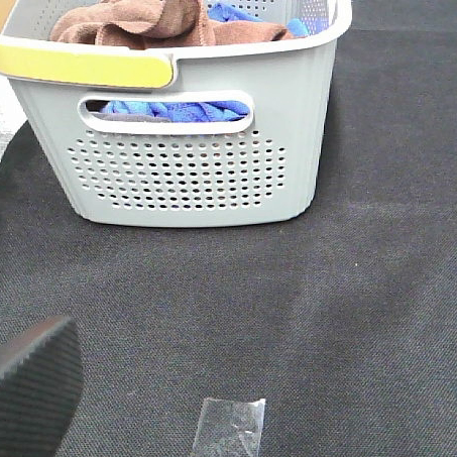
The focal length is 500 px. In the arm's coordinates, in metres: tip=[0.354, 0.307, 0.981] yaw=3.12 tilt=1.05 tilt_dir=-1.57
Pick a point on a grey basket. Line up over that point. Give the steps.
Grey basket: at (191, 160)
Going straight down, the gripper lands: below the picture
Gap right in the picture ≈ -0.069 m
Gap up in the picture ≈ 0.233 m
Picture right, in the arm's axes = (cos(yaw), sin(yaw)) = (cos(3.12), sin(3.12)) = (-1.000, 0.022)
Picture up, in the arm's axes = (-sin(yaw), cos(yaw)) = (-0.022, -1.000)
Move = gap right × picture right + gap up × picture up = -0.069 × (-1.000, 0.022) + 0.233 × (-0.022, -1.000) = (0.064, -0.235) m
Goal = tip + move = (0.354, 0.307) + (0.064, -0.235) = (0.418, 0.072) m
Length of the move = √(0.064² + (-0.235)²) = 0.244 m
Lined up already (within 0.02 m)? 0.244 ≥ 0.02, so no
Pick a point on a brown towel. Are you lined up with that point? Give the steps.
Brown towel: at (149, 21)
Going straight down, the gripper lands: below the picture
Gap right in the picture ≈ -0.109 m
Gap up in the picture ≈ 0.346 m
Picture right, in the arm's axes = (cos(yaw), sin(yaw)) = (cos(3.12), sin(3.12)) = (-1.000, 0.022)
Picture up, in the arm's axes = (-sin(yaw), cos(yaw)) = (-0.022, -1.000)
Move = gap right × picture right + gap up × picture up = -0.109 × (-1.000, 0.022) + 0.346 × (-0.022, -1.000) = (0.101, -0.348) m
Goal = tip + move = (0.354, 0.307) + (0.101, -0.348) = (0.455, -0.041) m
Length of the move = √(0.101² + (-0.348)²) = 0.362 m
Lined up (within 0.02 m)? 0.362 ≥ 0.02, so no
